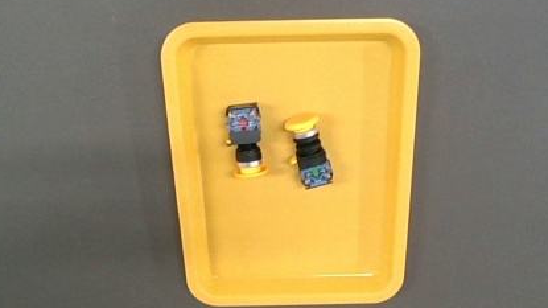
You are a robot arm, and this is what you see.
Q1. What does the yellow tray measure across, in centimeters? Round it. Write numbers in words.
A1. Twenty-six centimetres

